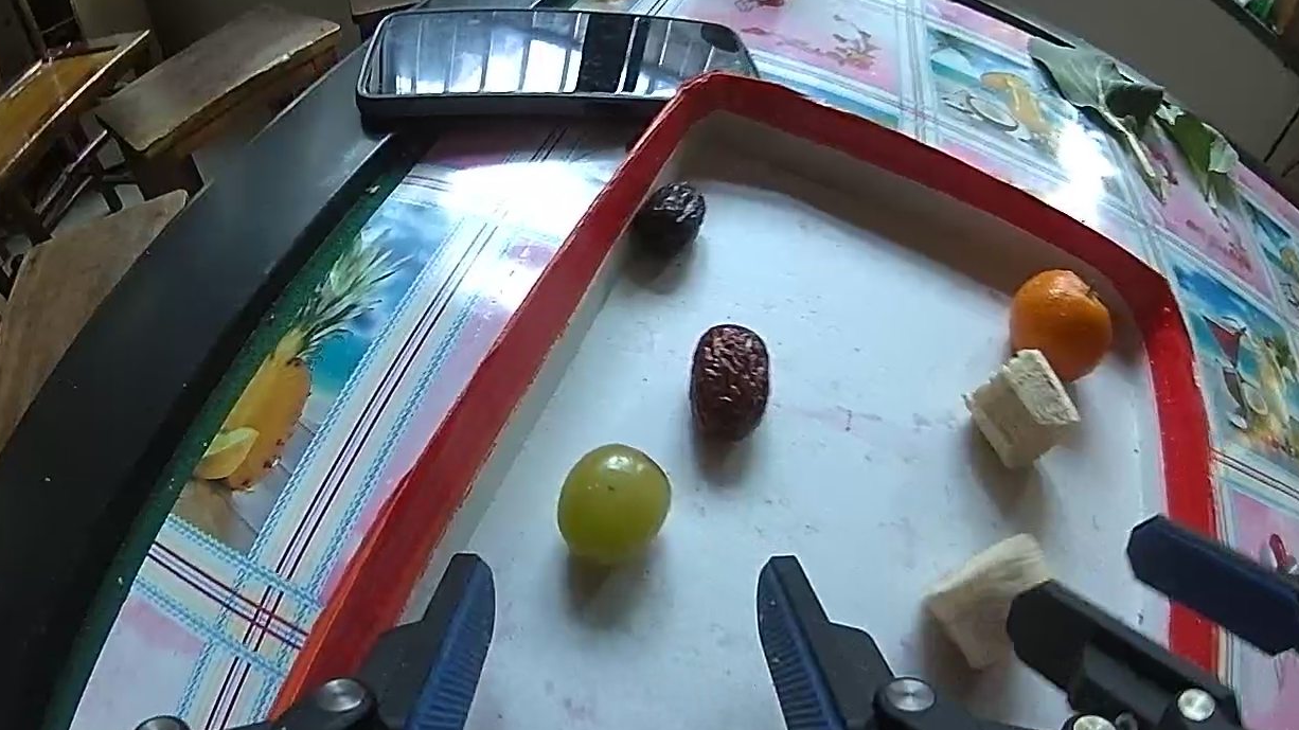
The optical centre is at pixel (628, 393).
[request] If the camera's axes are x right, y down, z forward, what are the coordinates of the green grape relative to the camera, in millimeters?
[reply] (-2, 21, 133)
